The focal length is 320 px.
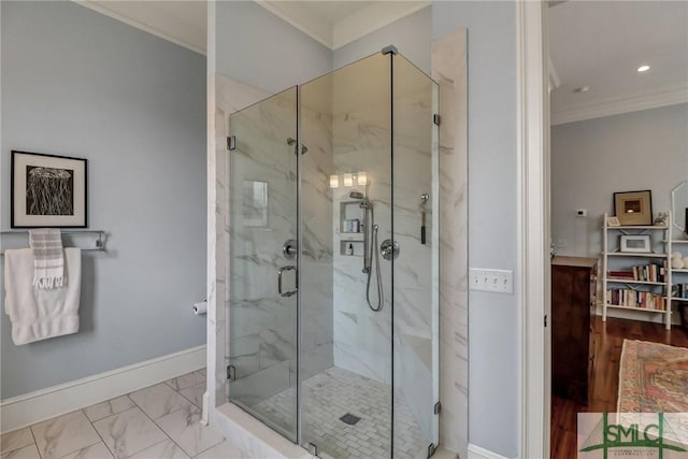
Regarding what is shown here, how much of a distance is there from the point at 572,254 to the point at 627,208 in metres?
0.93

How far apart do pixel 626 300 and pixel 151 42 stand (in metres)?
6.31

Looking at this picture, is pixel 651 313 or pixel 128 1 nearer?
pixel 128 1

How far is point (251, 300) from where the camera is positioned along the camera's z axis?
7.44 feet

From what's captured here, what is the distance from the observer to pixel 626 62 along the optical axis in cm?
357

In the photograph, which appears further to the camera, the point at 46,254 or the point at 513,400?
the point at 46,254

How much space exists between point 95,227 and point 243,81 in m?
1.51

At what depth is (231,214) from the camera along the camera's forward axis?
2.20m

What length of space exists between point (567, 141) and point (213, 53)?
5113mm

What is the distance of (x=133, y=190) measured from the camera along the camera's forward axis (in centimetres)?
253

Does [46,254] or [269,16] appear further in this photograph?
[269,16]

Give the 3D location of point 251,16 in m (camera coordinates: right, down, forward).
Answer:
(-0.67, -1.53, 2.30)

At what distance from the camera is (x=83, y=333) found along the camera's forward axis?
2299 millimetres

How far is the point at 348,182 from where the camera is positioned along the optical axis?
2.35 m

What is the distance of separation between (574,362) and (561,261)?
0.73 metres

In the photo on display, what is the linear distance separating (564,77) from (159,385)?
5390mm

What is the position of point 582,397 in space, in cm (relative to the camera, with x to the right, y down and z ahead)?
(171, 121, 231)

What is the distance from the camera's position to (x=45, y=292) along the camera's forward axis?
2.10 m

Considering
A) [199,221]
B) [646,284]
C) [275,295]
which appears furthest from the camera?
[646,284]

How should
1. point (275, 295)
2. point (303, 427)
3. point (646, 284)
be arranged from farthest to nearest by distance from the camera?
point (646, 284) → point (275, 295) → point (303, 427)

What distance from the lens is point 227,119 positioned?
216cm

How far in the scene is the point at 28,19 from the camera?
206 centimetres

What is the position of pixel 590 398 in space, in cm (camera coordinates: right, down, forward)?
(184, 126, 239)
